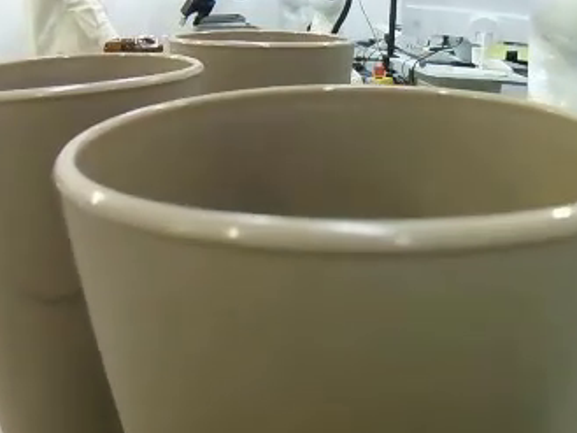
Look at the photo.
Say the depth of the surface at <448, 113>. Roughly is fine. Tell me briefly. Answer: The surface at <448, 113> has a depth from the camera of 0.11 metres.
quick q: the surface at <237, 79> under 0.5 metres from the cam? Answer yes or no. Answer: yes
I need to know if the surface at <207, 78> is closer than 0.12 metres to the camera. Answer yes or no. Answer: no
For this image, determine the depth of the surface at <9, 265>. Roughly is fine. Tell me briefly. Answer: The surface at <9, 265> sits 0.15 metres from the camera.
